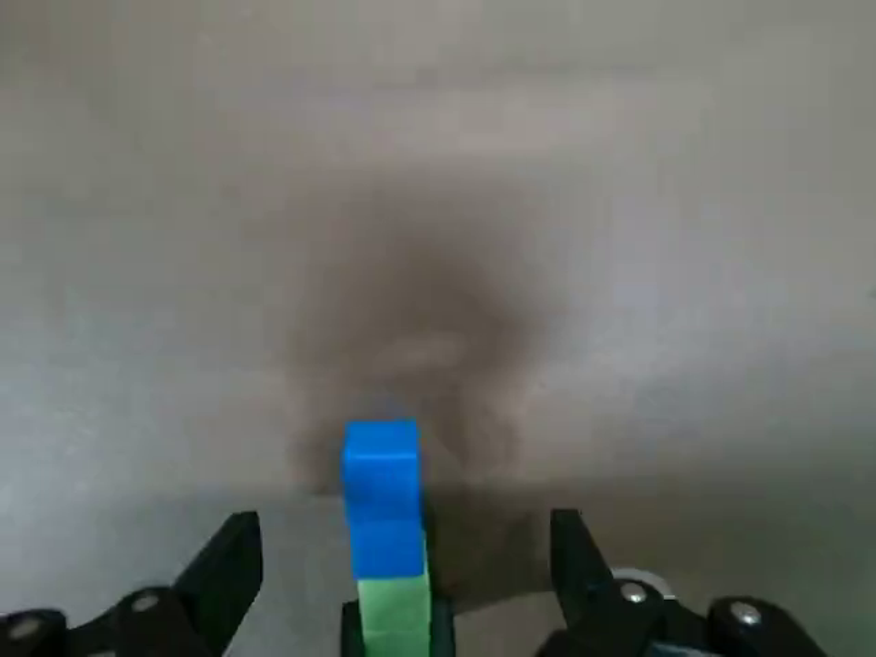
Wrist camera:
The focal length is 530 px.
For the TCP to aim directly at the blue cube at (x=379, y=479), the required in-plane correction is 0.6 centimetres left and 2.2 centimetres up.
